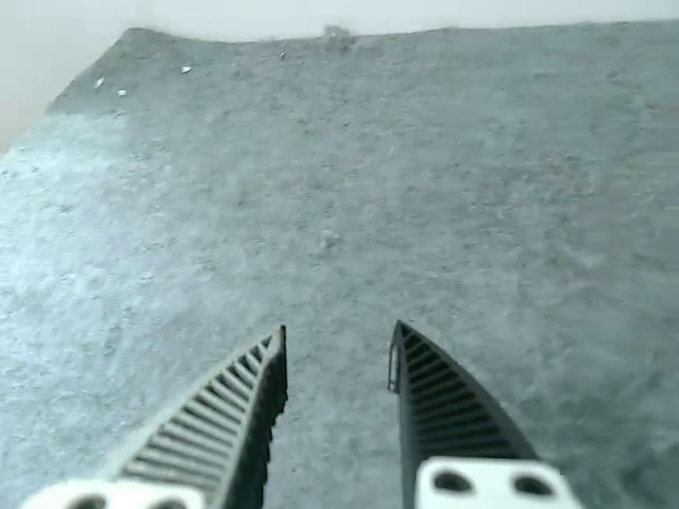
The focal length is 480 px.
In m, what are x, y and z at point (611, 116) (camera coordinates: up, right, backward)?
(0.077, 0.149, -0.262)

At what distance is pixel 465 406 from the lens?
0.317 ft

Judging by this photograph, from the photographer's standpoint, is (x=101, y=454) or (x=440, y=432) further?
(x=101, y=454)

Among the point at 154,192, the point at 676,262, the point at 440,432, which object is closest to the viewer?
the point at 440,432

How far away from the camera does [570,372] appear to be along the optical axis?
0.199 meters

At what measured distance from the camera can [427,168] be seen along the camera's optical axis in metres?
0.269

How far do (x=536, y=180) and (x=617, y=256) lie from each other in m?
0.055

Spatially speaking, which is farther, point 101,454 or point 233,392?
point 101,454

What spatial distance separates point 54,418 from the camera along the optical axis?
237 mm

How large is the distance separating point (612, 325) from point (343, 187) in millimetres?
151

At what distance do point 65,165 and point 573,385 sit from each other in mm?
347

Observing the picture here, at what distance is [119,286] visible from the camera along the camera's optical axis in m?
0.273

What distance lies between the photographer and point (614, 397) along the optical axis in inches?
7.52

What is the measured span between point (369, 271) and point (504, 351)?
2.90 inches

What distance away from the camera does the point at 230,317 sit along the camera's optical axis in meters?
0.246

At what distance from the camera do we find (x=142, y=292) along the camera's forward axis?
0.267m

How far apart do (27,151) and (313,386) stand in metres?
0.304

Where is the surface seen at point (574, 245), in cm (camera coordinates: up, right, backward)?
(0.6, 11.2, -22.8)

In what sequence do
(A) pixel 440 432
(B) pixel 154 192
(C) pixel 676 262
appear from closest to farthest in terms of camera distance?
(A) pixel 440 432
(C) pixel 676 262
(B) pixel 154 192

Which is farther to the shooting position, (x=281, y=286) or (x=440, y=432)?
(x=281, y=286)

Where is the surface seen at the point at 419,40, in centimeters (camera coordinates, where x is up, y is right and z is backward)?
(14.9, 5.6, -32.9)

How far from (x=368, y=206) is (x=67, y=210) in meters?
0.204

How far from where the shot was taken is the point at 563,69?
28.8 centimetres
